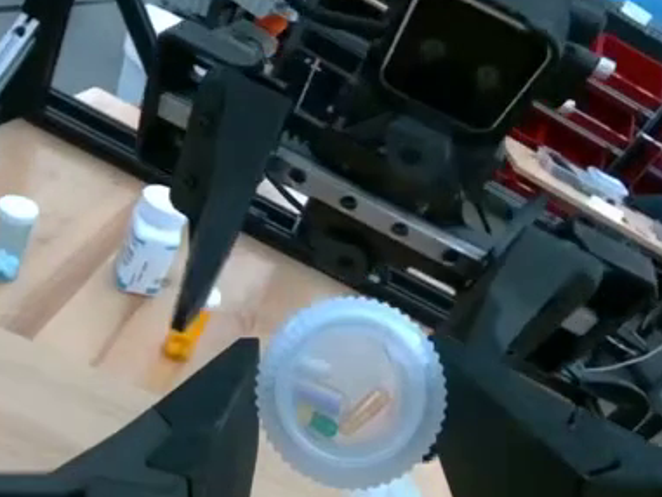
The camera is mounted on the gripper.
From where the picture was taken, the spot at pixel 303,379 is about 0.094 m away.
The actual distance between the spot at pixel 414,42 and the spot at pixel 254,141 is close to 0.060 m.
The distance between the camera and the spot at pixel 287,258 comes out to 0.638 m.
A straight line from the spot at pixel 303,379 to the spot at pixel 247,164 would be 0.088 m long.
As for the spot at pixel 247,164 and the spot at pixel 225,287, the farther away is the spot at pixel 225,287.
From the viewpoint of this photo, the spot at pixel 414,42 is 0.180 m away.
